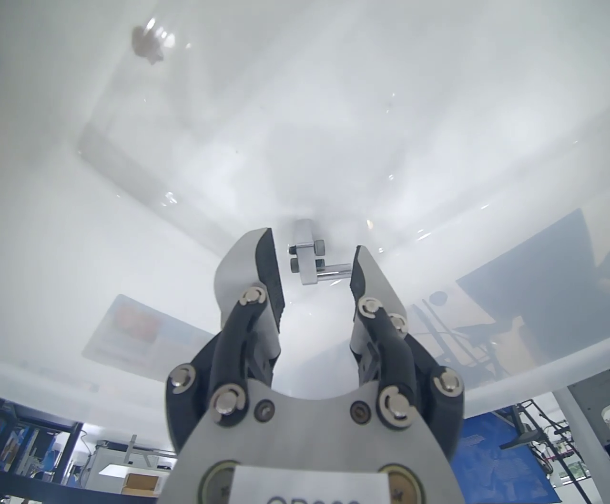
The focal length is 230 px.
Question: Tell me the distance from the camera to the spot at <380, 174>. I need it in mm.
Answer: 136 millimetres

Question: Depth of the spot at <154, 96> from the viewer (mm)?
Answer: 103 millimetres

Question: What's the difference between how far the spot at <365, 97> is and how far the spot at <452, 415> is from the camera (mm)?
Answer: 46 millimetres

